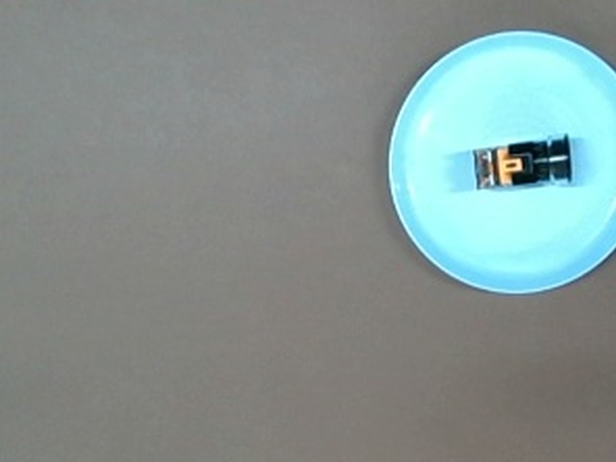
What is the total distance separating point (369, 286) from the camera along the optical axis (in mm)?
619

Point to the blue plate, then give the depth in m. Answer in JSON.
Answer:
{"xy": [446, 221], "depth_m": 0.596}

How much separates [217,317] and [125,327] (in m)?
0.075

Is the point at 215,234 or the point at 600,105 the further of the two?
the point at 215,234

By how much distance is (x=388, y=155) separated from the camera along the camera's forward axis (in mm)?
608

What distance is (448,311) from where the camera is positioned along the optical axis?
609 mm

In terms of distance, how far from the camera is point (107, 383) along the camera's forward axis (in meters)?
0.669

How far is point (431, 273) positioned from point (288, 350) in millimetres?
128

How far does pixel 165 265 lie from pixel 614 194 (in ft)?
1.134

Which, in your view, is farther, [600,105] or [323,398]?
[323,398]

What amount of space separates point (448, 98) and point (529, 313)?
6.73 inches

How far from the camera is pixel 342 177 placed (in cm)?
61.6

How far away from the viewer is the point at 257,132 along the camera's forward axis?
2.052ft

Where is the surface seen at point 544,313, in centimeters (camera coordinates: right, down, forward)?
(18.0, 6.2, 59.5)

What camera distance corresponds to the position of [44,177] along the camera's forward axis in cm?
66.1

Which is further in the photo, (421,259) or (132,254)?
(132,254)

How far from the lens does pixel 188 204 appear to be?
641 millimetres

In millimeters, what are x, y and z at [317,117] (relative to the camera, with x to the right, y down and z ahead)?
(9, -83, 615)
